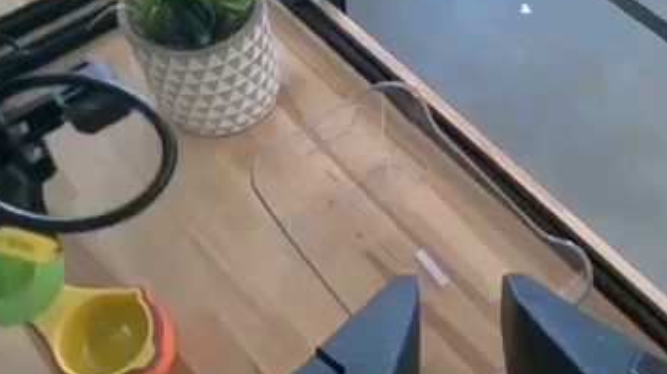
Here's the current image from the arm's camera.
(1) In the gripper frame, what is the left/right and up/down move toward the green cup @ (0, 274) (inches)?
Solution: 9.7 in to the left, 4.4 in down
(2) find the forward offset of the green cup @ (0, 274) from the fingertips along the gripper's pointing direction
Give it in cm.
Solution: 21.7 cm
